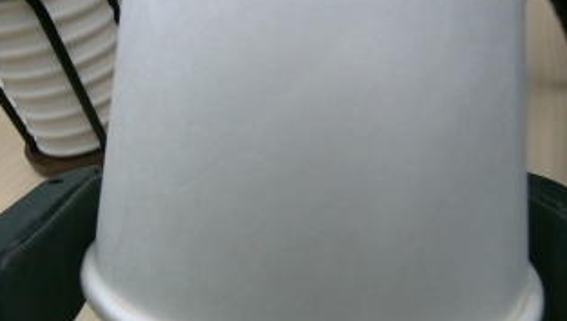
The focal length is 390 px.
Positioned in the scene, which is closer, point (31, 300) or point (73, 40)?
point (31, 300)

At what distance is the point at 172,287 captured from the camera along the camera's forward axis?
0.058 meters

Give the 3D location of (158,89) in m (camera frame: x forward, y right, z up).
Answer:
(0.057, -0.019, 0.011)

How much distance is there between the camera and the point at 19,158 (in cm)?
29.8

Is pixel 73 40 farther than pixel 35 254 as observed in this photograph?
Yes

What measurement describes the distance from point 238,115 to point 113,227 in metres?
0.031

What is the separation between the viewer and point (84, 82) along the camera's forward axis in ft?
0.782

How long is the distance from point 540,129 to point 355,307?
248mm

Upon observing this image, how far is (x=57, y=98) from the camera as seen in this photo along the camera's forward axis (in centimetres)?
23.8

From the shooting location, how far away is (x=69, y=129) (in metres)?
0.253

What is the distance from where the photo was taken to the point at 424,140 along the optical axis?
0.054 meters

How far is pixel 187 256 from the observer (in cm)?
5.6

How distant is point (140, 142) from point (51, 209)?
26 mm

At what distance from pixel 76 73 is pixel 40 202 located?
189 mm

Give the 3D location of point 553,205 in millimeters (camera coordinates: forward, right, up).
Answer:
(73, 48, -8)

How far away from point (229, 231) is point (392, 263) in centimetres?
2.2

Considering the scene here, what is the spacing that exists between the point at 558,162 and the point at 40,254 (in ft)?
0.829

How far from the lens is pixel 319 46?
5.1 centimetres

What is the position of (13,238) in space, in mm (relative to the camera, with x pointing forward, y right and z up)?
(62, -45, -13)

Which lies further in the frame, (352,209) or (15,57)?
(15,57)

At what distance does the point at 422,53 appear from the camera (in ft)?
0.174
